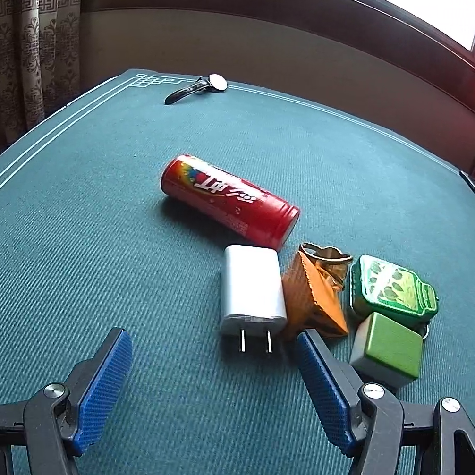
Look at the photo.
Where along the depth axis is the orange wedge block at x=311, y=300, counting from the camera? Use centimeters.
That's 11.6 centimeters.
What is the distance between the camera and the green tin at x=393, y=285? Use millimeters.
Depth: 151 millimeters.
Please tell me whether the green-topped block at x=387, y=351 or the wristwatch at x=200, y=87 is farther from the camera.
The more distant is the wristwatch.
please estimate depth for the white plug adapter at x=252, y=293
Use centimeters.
Close to 13.4 centimeters.
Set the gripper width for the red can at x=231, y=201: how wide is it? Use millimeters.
Probably around 31 millimeters.
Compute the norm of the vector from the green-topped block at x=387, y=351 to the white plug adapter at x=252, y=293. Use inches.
About 3.1 inches apart.
